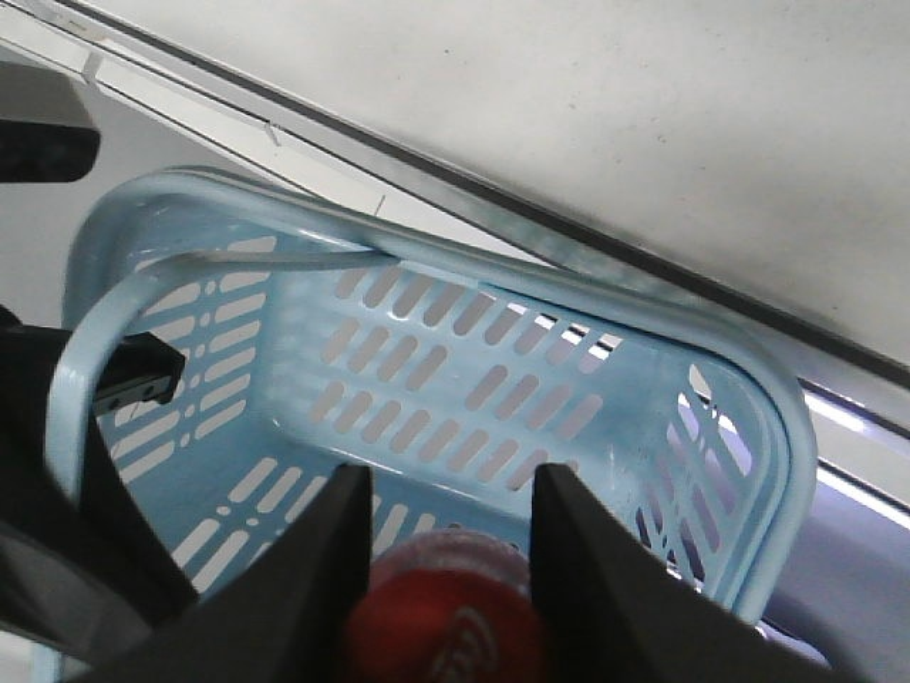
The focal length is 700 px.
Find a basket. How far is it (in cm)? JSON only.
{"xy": [343, 335], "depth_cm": 37.3}
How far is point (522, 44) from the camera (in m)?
0.312
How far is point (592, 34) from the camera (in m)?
0.300
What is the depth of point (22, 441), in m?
0.150
